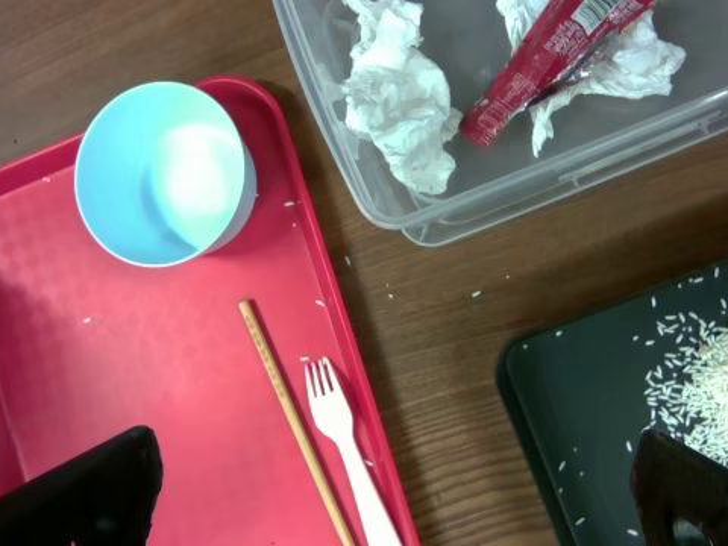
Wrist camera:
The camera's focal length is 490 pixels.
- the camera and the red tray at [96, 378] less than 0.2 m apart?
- no
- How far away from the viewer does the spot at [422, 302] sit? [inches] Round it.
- 13 in
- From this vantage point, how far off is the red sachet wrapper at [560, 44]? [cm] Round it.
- 28 cm
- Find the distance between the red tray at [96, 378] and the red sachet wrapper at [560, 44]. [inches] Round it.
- 15 in
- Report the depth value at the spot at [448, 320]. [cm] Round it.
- 33 cm
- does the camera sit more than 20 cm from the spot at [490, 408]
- yes
